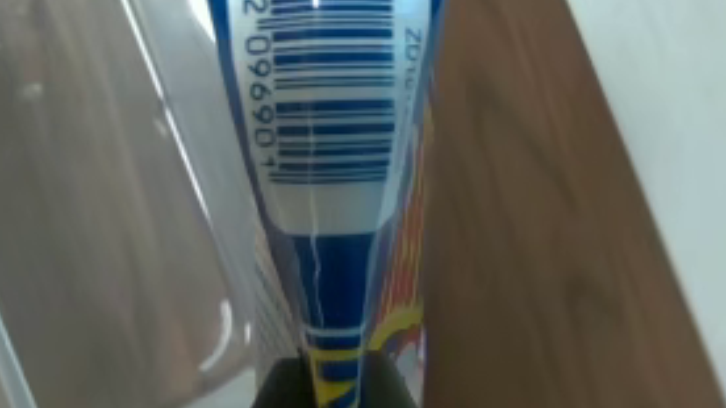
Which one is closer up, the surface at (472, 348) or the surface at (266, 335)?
The surface at (266, 335) is the nearer one.

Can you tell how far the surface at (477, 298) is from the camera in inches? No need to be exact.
I'd estimate 19 in.

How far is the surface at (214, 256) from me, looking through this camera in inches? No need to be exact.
Approximately 16 in.

